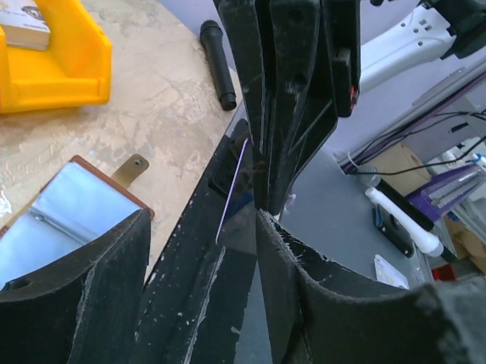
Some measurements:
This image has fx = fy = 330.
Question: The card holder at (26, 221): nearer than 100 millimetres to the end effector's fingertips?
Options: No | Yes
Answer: No

